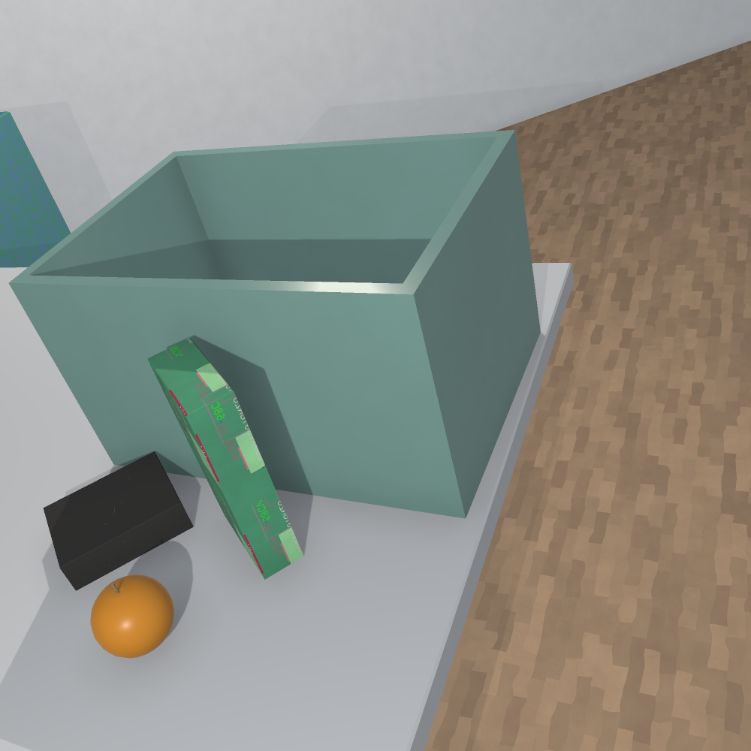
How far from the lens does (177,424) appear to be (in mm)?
736

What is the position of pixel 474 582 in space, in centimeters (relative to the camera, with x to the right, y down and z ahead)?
(7.8, 16.3, 63.5)

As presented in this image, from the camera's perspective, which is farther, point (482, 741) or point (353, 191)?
point (482, 741)

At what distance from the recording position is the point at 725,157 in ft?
8.643

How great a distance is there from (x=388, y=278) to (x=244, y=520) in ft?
1.111

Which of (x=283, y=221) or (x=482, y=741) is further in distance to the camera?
(x=482, y=741)

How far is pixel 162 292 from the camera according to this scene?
628 millimetres

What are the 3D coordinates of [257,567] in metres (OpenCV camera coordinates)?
(-0.098, 0.159, 0.668)

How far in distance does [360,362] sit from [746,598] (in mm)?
1092

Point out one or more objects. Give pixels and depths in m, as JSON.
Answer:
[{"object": "box", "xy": [227, 454], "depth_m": 0.585}]

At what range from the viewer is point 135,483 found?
2.440 ft

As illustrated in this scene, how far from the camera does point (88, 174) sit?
2.845 m

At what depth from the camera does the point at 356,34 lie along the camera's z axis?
2878 millimetres

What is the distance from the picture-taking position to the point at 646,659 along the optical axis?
1.336 meters

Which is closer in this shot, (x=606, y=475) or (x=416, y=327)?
(x=416, y=327)

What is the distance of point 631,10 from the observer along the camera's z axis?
315.2cm

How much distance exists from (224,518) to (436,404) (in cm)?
25.1

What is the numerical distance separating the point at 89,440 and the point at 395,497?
377 mm
